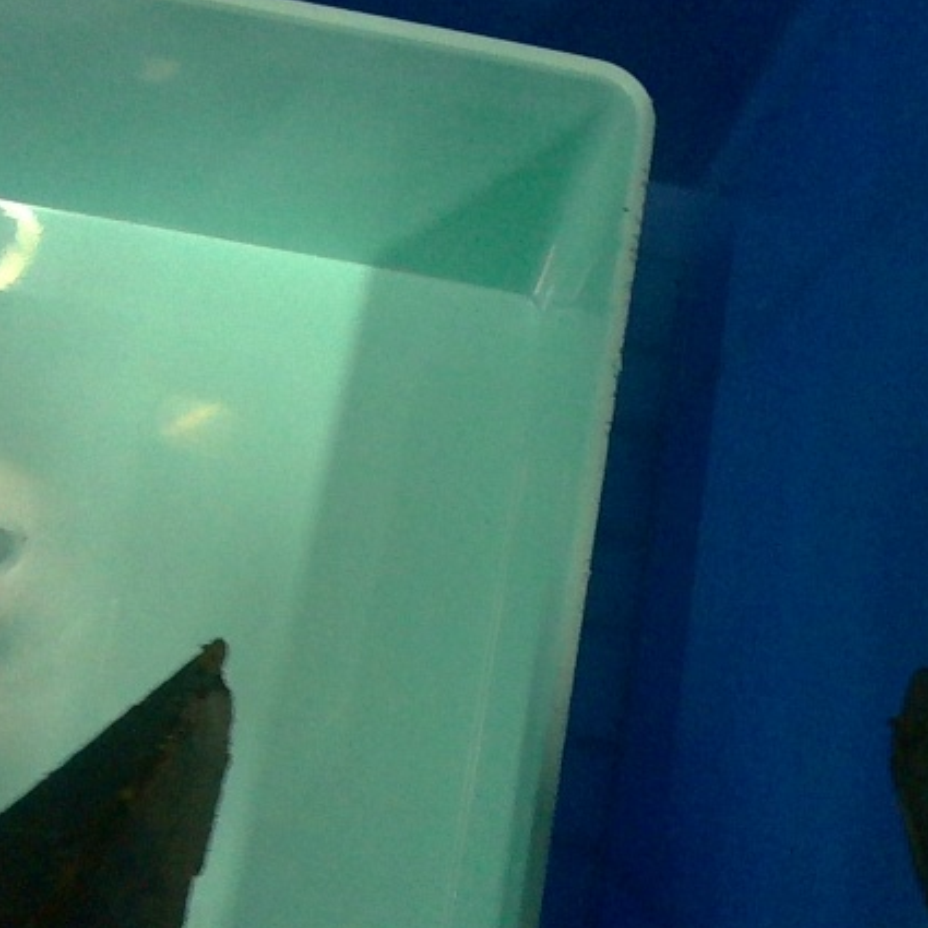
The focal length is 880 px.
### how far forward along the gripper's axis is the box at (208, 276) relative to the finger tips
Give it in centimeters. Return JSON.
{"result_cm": 16.6}

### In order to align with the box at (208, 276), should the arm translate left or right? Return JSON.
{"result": "left"}

